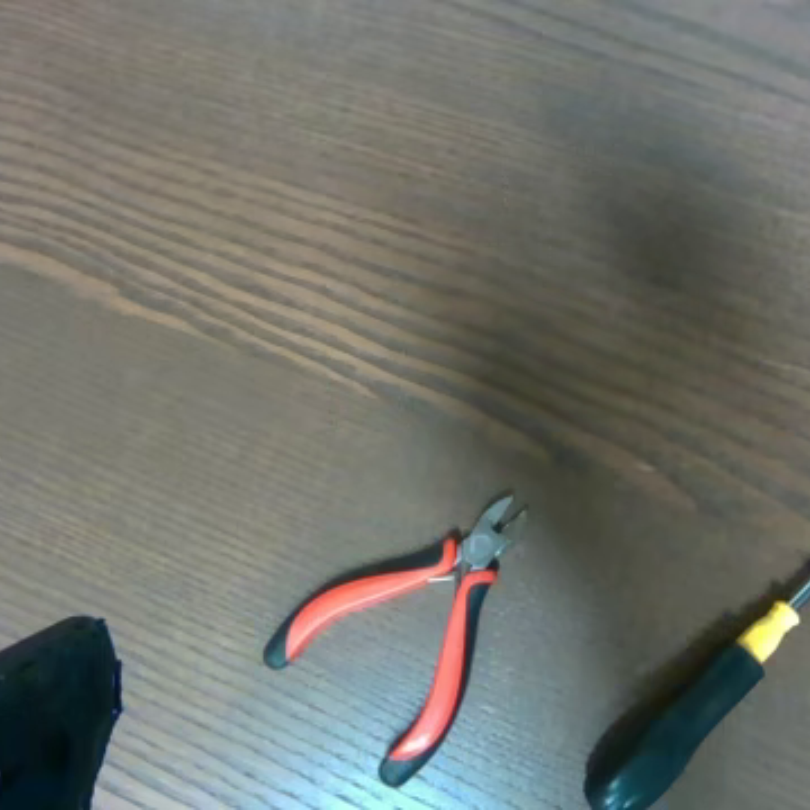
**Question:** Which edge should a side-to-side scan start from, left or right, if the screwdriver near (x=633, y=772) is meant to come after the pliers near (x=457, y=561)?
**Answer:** left

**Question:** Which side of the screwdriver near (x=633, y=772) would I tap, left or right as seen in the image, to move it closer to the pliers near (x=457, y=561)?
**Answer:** right

